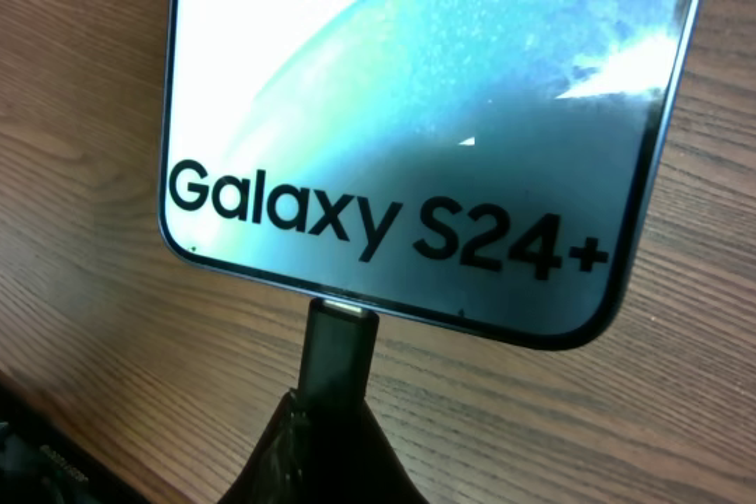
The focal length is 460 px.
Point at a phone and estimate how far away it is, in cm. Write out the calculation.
Pixel: (413, 142)
Opposite edges: (160, 175), (654, 175)
Apparent size = 654 - 160 = 494 px
Real size: about 8.0 cm
Distance from the camera = focal length * real size / apparent size = 460 * 8.0 / 494 = 7.4 cm
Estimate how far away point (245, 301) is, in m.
0.288
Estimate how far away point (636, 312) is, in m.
0.213
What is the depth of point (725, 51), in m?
0.201
